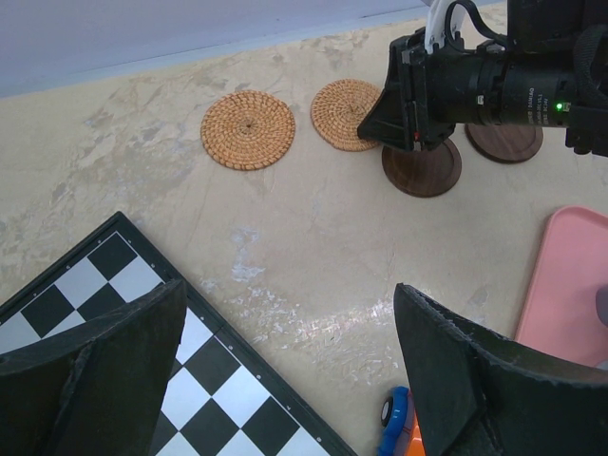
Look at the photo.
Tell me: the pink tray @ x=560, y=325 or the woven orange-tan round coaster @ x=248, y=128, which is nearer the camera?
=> The pink tray, by the look of it.
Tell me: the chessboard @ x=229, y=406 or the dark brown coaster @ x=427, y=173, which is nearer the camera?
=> The chessboard, by the look of it.
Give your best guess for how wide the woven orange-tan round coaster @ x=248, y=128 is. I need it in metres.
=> I'd say 0.107 metres.
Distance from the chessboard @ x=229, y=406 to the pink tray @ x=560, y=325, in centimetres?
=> Straight line: 32.1 centimetres.
